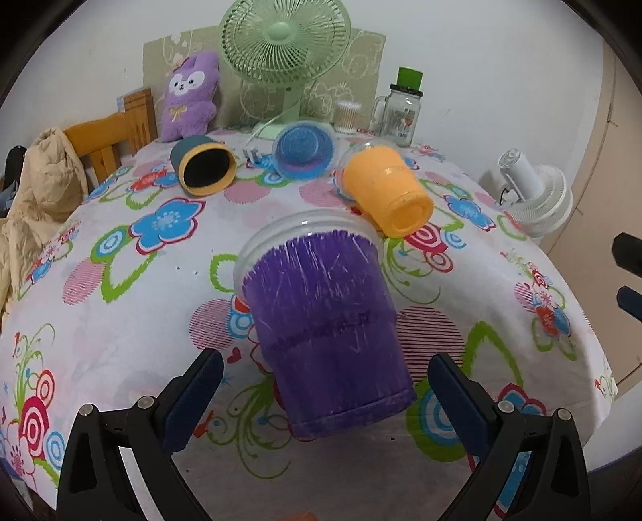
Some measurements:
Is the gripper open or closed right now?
The gripper is open.
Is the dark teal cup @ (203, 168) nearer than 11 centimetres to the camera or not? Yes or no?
no
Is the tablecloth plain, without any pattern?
No, it's patterned.
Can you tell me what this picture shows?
A gripper reaches over a table with a colourful floral cloth, holding several cups, a purple owl-like plush toy, a green fan and a glass jar with a green lid, with a white fan off to the right.
